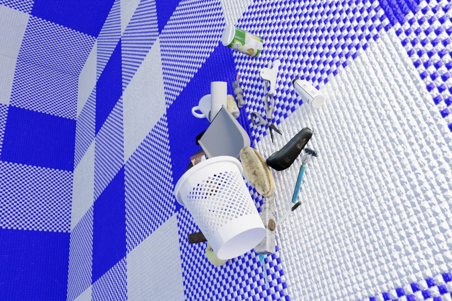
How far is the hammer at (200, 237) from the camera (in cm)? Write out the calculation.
Edges: (187, 235), (275, 235)
Physical size parallel to the image plane ≈ 24.8 cm
Size in the image = 275 − 187 = 88 px
Focal length ≈ 380 px
Depth = focal length × physical size / size in the image = 380 × 24.8 / 88 = 107.1 cm
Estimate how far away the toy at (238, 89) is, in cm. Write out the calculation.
Edges: (236, 78), (242, 106)
Physical size parallel to the image plane ≈ 9.7 cm
Size in the image = √((242 − 236)² + (106 − 78)²) = 29 px
Depth = focal length × physical size / size in the image = 380 × 9.7 / 29 = 127.1 cm
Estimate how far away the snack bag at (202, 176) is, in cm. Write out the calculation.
Edges: (211, 157), (211, 202)
Physical size parallel to the image plane ≈ 14.9 cm
Size in the image = 202 − 157 = 45 px
Depth = focal length × physical size / size in the image = 380 × 14.9 / 45 = 125.8 cm
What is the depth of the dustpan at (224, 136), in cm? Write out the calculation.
Edges: (238, 121), (207, 158)
Physical size parallel to the image plane ≈ 14.6 cm
Size in the image = √((238 − 207)² + (158 − 121)²) = 48 px
Depth = focal length × physical size / size in the image = 380 × 14.6 / 48 = 115.6 cm
